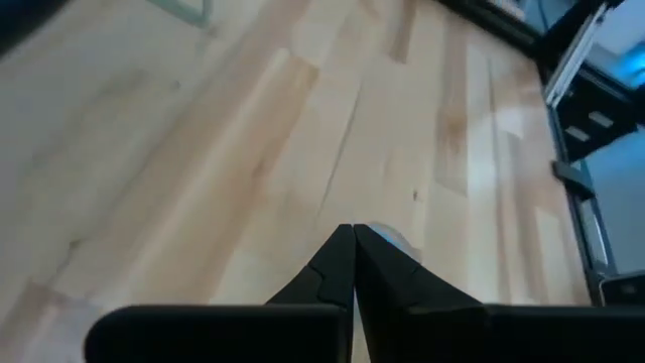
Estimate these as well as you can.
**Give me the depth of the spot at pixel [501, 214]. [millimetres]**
331 mm

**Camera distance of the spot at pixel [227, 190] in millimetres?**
232 mm

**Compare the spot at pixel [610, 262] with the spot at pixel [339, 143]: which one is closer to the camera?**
the spot at pixel [339, 143]

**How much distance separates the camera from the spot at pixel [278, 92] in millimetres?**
299 mm

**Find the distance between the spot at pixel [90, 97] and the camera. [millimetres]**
227 mm

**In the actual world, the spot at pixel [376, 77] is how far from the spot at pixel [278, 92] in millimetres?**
127 mm

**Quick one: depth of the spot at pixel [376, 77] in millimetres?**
367 mm

